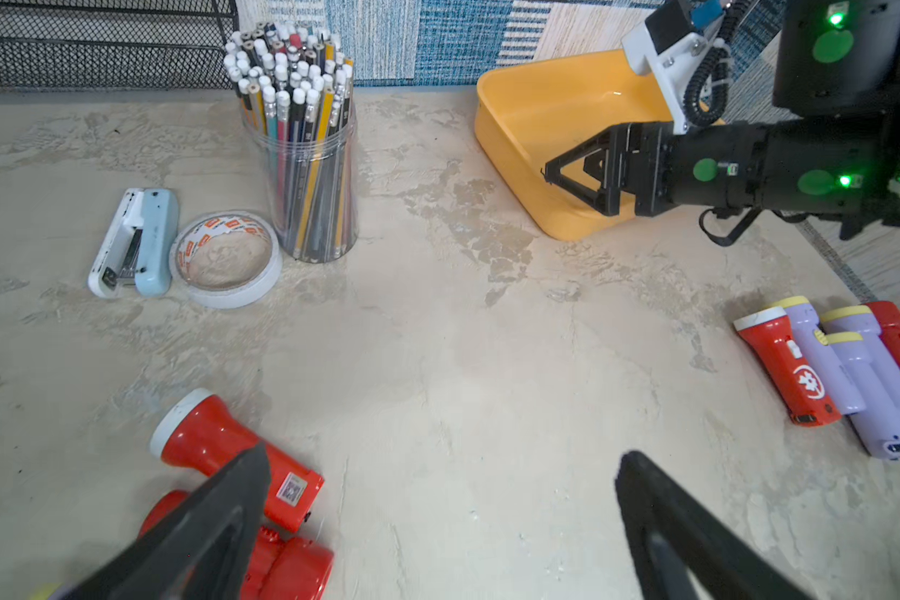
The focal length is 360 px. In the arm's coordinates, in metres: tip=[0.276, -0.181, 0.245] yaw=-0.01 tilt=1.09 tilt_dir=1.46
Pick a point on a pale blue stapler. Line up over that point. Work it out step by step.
Pale blue stapler: at (135, 241)
Going straight down, the gripper lands at: (392, 514)
Gap right in the picture ≈ -0.252 m
Gap up in the picture ≈ 0.193 m
Picture right, in the arm's axes = (cos(yaw), sin(yaw)) = (cos(-0.01), sin(-0.01)) = (1.000, -0.010)
Picture up, in the arm's axes = (-sin(yaw), cos(yaw)) = (0.010, 1.000)
Move = gap right × picture right + gap up × picture up = -0.252 × (1.000, -0.010) + 0.193 × (0.010, 1.000) = (-0.250, 0.196) m
New position = tip + move = (0.276, -0.181) + (-0.250, 0.196) = (0.026, 0.015) m
Distance to move = √((-0.250)² + 0.196²) = 0.318 m
Already lined up (within 0.02 m)? 0.318 ≥ 0.02, so no
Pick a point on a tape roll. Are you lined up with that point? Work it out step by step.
Tape roll: at (225, 260)
Going straight down, the gripper lands at: (392, 514)
Gap right in the picture ≈ -0.183 m
Gap up in the picture ≈ 0.197 m
Picture right, in the arm's axes = (cos(yaw), sin(yaw)) = (cos(-0.01), sin(-0.01)) = (1.000, -0.010)
Picture up, in the arm's axes = (-sin(yaw), cos(yaw)) = (0.010, 1.000)
Move = gap right × picture right + gap up × picture up = -0.183 × (1.000, -0.010) + 0.197 × (0.010, 1.000) = (-0.181, 0.199) m
New position = tip + move = (0.276, -0.181) + (-0.181, 0.199) = (0.095, 0.018) m
Distance to move = √((-0.181)² + 0.199²) = 0.269 m
Lined up (within 0.02 m)? 0.269 ≥ 0.02, so no
